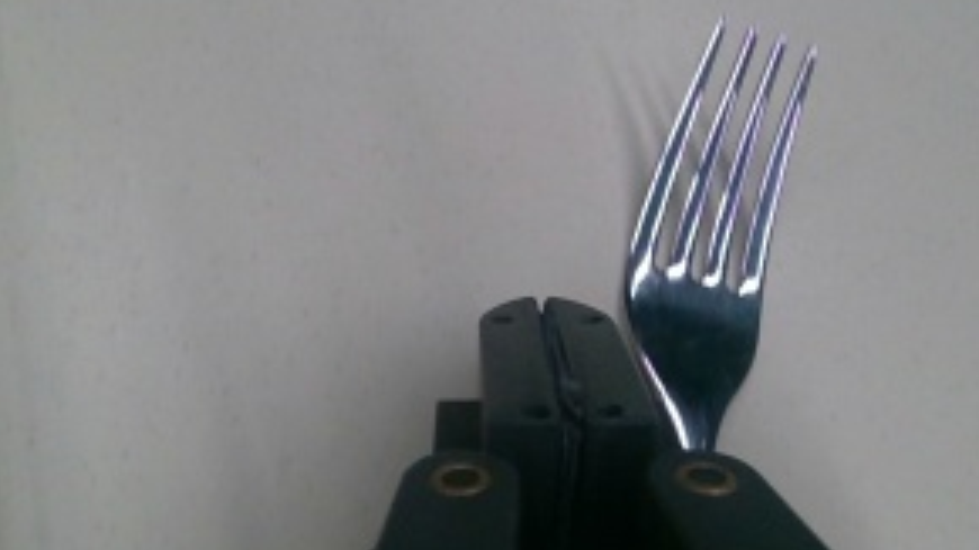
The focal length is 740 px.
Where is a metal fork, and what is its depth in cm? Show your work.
Pixel: (690, 288)
Edges: (638, 222), (767, 248)
Apparent size = √((767 - 638)² + (248 - 222)²) = 132 px
True size ≈ 2.4 cm
Depth = focal length · true size / apparent size = 740 · 2.4 / 132 = 13.5 cm
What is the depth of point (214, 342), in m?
0.108
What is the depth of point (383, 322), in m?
0.114
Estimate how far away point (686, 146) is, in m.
0.137
